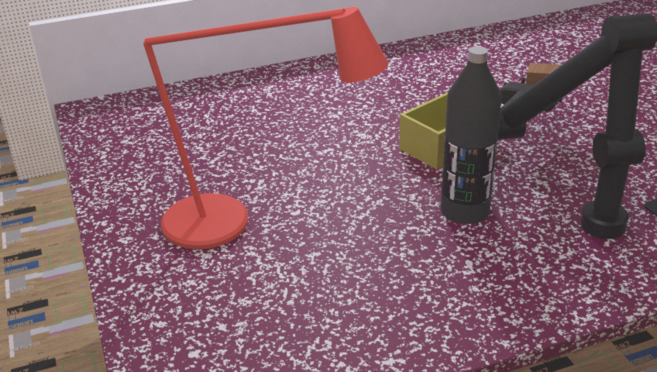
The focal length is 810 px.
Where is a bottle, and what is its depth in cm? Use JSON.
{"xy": [470, 141], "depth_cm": 133.5}
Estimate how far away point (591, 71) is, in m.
1.289
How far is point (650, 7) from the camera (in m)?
2.212
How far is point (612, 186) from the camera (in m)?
1.337
